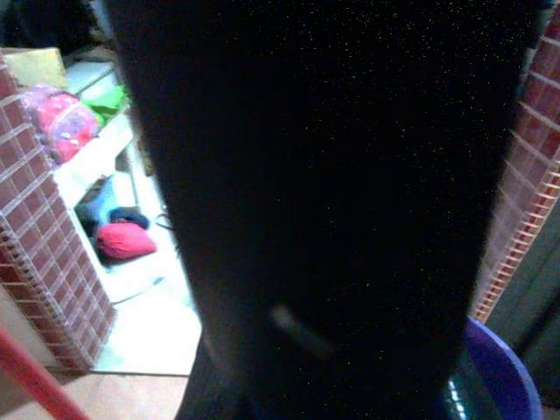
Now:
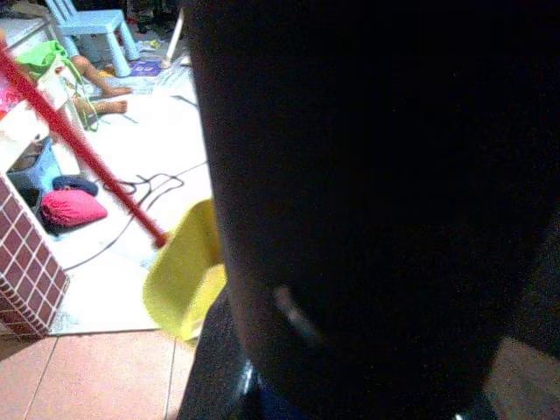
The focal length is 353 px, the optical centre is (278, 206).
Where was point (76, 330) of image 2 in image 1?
[120, 369]
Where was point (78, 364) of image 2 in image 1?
[119, 406]
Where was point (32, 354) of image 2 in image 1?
[76, 390]
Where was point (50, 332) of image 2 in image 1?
[95, 368]
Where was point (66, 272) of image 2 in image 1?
[114, 306]
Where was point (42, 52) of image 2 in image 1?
[115, 96]
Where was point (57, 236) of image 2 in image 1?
[109, 268]
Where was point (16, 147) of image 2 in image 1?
[84, 183]
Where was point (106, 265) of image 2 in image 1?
[153, 302]
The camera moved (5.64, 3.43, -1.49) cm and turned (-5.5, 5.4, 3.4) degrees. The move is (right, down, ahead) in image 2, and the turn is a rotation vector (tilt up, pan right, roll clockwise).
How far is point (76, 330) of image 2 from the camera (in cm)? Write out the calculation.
Match in image 1: (120, 369)
Lens distortion: small
Without the rotation = (120, 369) rotated by (5.5, -5.4, -3.4) degrees = (95, 346)
Parallax in x = 95 − 76 = 19 px
Pixels from centre = 95 − 278 = -183 px
Depth = (focal length × move right − pixels from centre × move ahead) ÷ parallax = (353 × 5.64 − (-183) × (-1.49)) ÷ 19 = (1990.92 − 272.67) ÷ 19 = 1718.25 ÷ 19 = 90.4 cm
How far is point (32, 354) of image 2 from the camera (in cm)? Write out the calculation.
Match in image 1: (76, 390)
Lens distortion: small
Without the rotation = (76, 390) rotated by (5.5, -5.4, -3.4) degrees = (51, 371)
Parallax in x = 51 − 32 = 19 px
Pixels from centre = 51 − 278 = -227 px
Depth = (focal length × move right − pixels from centre × move ahead) ÷ parallax = (353 × 5.64 − (-227) × (-1.49)) ÷ 19 = (1990.92 − 338.23) ÷ 19 = 1652.69 ÷ 19 = 87.0 cm
